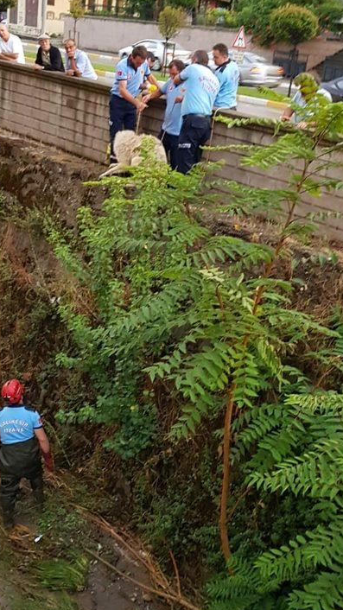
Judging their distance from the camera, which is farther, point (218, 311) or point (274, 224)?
point (274, 224)

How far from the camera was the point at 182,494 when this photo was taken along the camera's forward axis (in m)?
6.06

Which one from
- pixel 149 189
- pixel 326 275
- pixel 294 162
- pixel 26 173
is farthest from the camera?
pixel 26 173

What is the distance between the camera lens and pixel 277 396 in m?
5.36

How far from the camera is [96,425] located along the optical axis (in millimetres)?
7213

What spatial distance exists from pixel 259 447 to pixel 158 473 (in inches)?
73.3

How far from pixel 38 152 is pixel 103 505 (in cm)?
532

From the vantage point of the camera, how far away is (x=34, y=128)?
10.6m

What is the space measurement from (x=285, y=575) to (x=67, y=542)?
2773 millimetres

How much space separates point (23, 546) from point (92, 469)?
97cm

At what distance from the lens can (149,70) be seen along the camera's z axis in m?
8.78

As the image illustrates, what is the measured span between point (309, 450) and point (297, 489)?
0.34 metres

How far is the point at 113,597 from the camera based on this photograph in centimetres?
584

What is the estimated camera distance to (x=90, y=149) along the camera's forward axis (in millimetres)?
9681

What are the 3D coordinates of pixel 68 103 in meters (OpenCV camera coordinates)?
(-1.41, -2.76, 9.95)

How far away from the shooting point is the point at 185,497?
237 inches

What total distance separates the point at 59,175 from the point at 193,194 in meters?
4.79

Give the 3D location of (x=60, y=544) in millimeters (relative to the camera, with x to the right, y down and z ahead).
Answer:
(-994, 2137, 6375)

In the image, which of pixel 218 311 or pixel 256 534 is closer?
pixel 218 311

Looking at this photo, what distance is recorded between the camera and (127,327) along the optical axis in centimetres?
502

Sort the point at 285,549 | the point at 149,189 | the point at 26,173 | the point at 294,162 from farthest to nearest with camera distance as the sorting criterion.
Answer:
the point at 26,173, the point at 294,162, the point at 149,189, the point at 285,549

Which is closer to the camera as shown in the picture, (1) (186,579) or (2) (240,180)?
(1) (186,579)

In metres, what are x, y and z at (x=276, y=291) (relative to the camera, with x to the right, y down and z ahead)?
(0.82, -0.10, 5.64)
